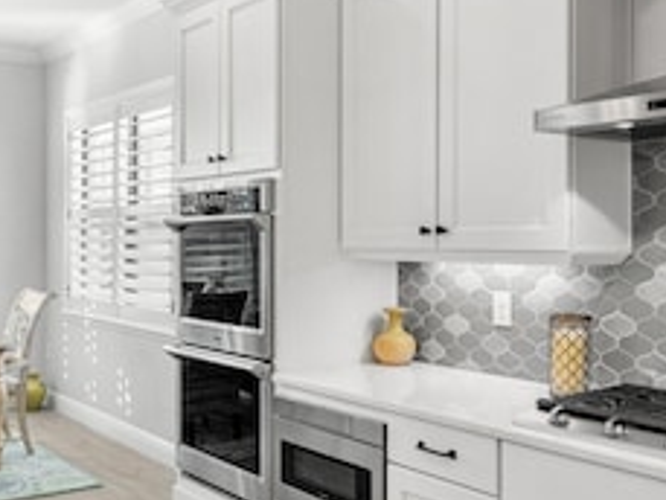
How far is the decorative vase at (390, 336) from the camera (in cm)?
333.4
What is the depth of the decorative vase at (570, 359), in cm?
267.6
